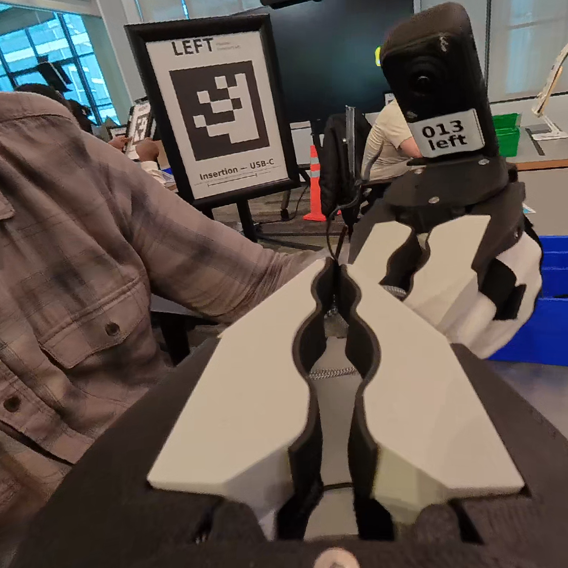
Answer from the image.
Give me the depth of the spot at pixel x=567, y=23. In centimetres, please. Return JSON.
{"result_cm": 380.5}
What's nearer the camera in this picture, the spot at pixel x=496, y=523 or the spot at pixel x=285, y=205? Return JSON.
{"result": "spot at pixel x=496, y=523"}
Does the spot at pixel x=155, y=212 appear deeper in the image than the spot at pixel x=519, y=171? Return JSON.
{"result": false}
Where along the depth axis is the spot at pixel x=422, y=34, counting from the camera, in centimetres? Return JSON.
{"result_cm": 18.5}
